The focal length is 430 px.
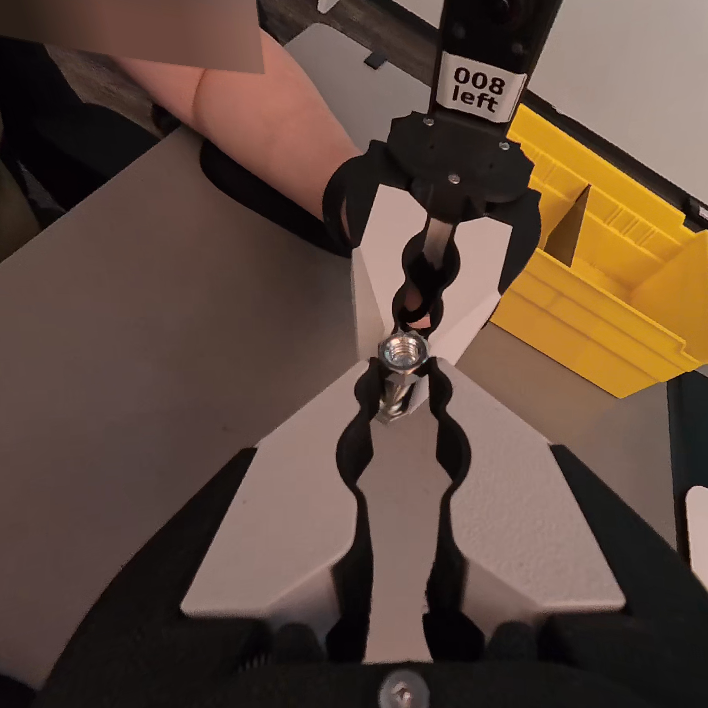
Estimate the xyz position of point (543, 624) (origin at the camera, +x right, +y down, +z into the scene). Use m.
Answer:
(0.028, 0.040, 0.056)

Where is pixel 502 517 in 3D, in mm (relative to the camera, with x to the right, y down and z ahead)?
(28, 30, 72)

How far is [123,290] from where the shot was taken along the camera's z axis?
1.128 ft

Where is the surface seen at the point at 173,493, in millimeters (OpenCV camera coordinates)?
(-108, 89, 275)

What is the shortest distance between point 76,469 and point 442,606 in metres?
0.24

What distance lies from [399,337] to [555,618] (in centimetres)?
9.7

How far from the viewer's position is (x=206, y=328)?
1.127 ft

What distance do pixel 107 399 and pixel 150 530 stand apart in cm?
9.0

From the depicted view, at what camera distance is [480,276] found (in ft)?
0.59

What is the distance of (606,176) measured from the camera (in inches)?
18.08

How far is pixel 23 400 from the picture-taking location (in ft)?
0.94

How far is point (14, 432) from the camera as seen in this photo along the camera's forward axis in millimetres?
275

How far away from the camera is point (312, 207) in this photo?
1.254 feet

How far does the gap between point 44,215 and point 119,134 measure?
0.427 feet

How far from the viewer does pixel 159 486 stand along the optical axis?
0.28 metres

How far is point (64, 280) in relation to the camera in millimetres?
337
